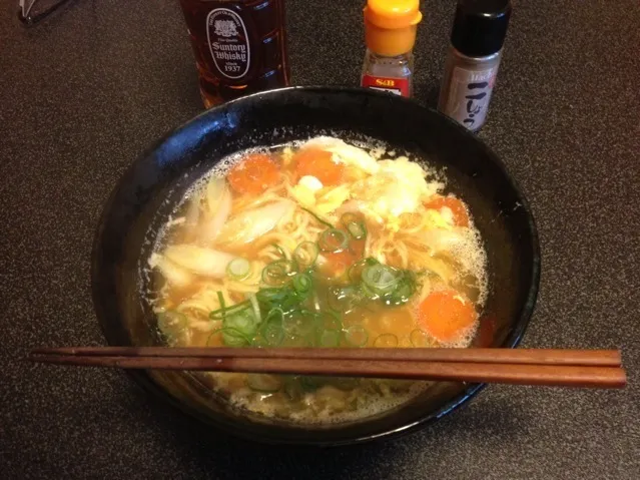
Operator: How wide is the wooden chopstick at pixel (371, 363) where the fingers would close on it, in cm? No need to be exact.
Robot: roughly 1 centimeter
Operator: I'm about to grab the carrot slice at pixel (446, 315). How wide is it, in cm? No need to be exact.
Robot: roughly 3 centimeters
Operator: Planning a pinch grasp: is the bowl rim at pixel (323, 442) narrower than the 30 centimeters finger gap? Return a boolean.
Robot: true
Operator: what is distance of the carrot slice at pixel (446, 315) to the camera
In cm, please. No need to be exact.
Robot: roughly 37 centimeters
